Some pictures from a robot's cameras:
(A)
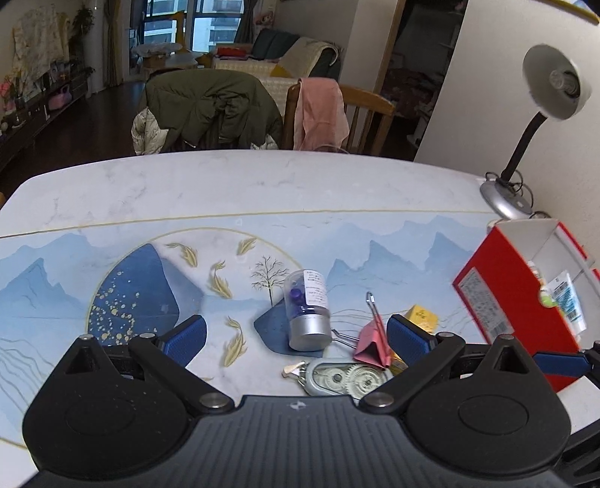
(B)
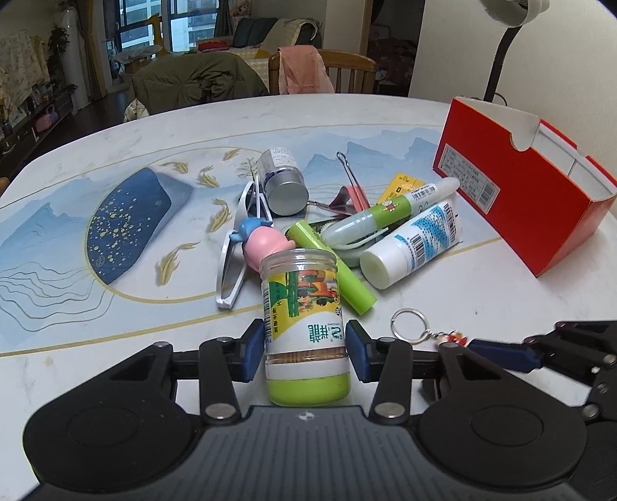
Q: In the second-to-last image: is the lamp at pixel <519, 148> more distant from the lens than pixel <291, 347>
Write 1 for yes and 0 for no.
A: 1
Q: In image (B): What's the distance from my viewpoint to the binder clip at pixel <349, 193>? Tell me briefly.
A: The depth of the binder clip at pixel <349, 193> is 24.8 centimetres.
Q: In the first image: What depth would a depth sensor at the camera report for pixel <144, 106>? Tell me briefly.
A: From the lens, pixel <144, 106> is about 86.9 centimetres away.
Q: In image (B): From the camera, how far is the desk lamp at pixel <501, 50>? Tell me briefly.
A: Measured from the camera, the desk lamp at pixel <501, 50> is 43.6 centimetres away.
